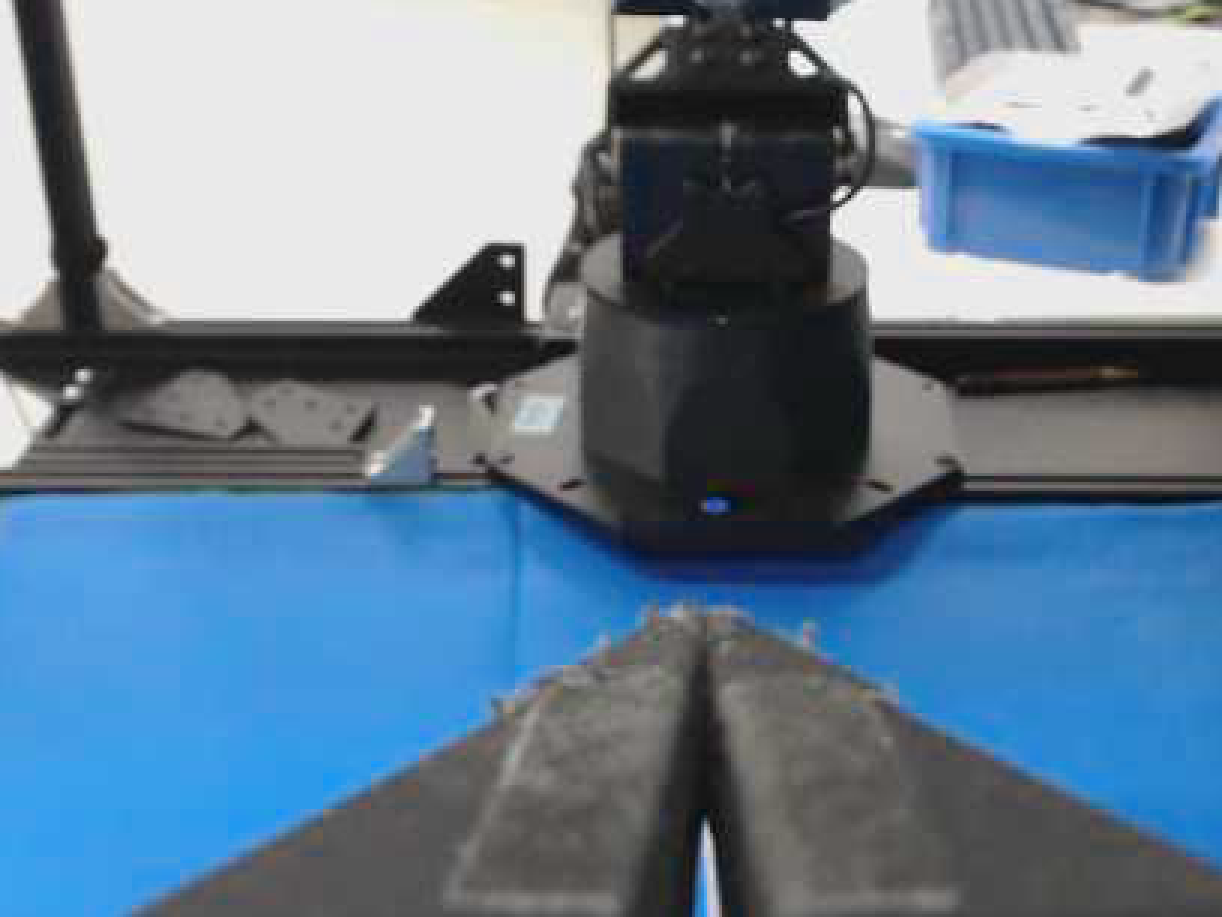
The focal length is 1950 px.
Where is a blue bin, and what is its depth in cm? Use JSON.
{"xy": [1088, 208], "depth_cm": 108.0}
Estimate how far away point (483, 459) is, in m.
0.79
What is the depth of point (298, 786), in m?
0.63
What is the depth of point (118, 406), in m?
0.87
